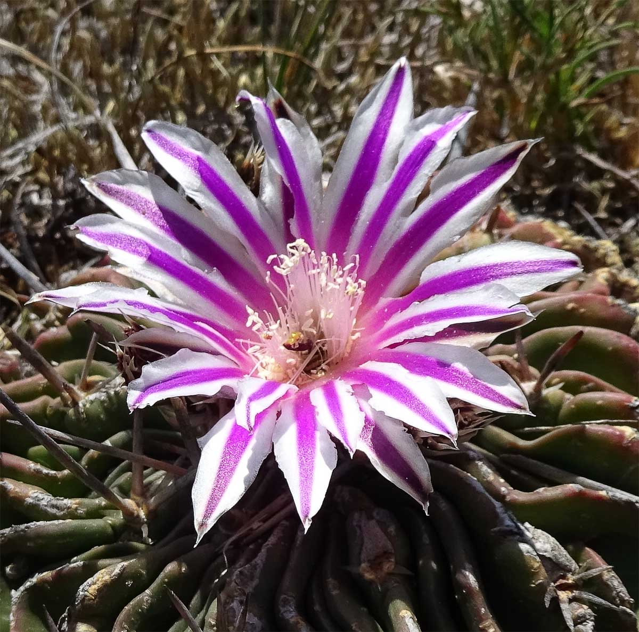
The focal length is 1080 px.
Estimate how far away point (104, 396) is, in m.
0.08
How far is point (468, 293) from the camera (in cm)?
6.7
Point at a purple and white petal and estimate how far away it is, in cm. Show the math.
Position in the image: (148, 312)
Edges: (37, 294), (246, 354)
Size in the image = √((246 − 37)² + (354 − 294)²) = 217 px
Real size ≈ 1.4 cm
Distance from the camera = focal length × real size ÷ size in the image = 1080 × 1.4 ÷ 217 = 7.0 cm
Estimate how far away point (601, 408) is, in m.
0.07
